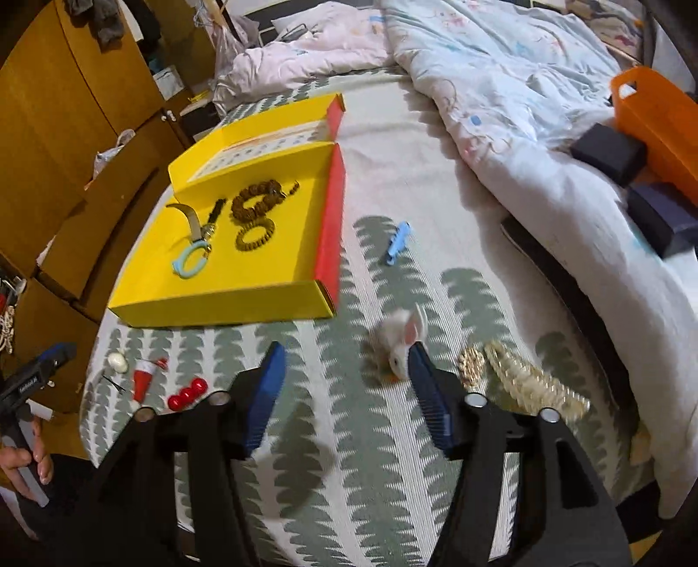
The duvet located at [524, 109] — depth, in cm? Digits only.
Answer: 30.4
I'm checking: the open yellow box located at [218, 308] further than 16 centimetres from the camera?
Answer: Yes.
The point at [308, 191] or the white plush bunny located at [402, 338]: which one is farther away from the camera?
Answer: point at [308, 191]
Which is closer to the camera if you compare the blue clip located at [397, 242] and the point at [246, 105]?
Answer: blue clip located at [397, 242]
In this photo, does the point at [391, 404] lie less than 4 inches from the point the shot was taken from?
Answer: No.
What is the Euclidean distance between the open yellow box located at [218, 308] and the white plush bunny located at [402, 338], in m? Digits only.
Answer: 0.175
